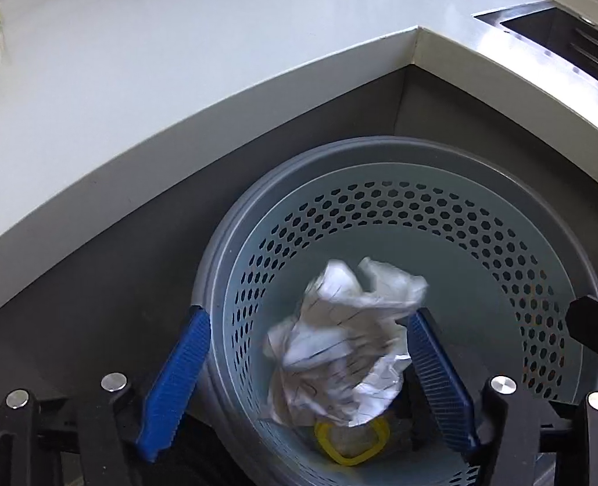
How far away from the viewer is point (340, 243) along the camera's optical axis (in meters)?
0.323

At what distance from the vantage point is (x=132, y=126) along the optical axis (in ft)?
0.513

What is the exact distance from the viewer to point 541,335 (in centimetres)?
23.2

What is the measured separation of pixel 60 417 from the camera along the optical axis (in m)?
0.067

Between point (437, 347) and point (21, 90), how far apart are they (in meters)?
0.306

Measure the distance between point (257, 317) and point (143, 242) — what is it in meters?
0.113

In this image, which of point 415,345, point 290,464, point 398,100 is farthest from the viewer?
point 398,100

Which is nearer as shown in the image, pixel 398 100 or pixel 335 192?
pixel 335 192

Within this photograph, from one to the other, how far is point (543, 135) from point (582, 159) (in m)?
0.037

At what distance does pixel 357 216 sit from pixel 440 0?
0.850 ft

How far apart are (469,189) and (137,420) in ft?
0.895

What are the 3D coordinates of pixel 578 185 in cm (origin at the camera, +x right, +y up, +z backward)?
(22.7, 4.3, -22.2)

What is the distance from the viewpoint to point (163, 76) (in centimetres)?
18.3

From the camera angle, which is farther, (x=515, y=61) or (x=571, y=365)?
(x=515, y=61)

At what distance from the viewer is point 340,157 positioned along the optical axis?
24.9 centimetres

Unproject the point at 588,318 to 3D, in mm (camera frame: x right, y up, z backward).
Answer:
(110, -31, -100)

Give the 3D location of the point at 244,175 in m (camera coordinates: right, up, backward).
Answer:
(-0.036, 0.045, -0.232)

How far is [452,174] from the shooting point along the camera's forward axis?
0.260 m

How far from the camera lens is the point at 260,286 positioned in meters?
0.266

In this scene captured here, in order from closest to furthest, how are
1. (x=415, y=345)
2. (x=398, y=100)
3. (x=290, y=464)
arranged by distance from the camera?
(x=415, y=345) < (x=290, y=464) < (x=398, y=100)

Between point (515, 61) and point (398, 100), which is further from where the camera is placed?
point (398, 100)

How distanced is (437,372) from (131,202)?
0.516 ft

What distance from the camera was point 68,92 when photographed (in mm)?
181
